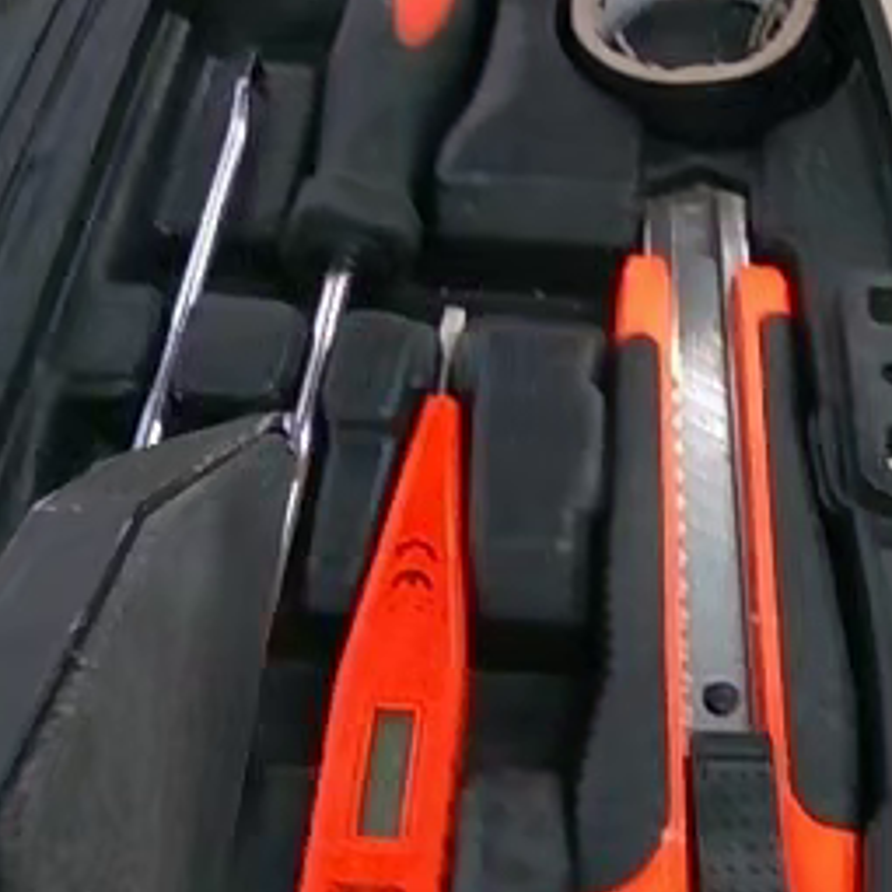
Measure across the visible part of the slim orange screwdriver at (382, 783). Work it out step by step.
True size ≈ 1.8 cm
Edges: (318, 776), (457, 793)
Size in pixels = √((457 − 318)² + (793 − 776)²) = 140 px
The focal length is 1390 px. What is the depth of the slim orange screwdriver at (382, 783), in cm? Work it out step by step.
Depth = focal length × true size / size in pixels = 1390 × 1.8 / 140 = 17.9 cm
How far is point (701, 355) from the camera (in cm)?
22.2
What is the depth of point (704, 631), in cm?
19.2
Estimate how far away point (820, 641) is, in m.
0.19
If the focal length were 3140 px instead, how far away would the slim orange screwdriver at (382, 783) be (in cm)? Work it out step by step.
Depth = focal length × true size / size in pixels = 3140 × 1.8 / 140 = 40.4 cm
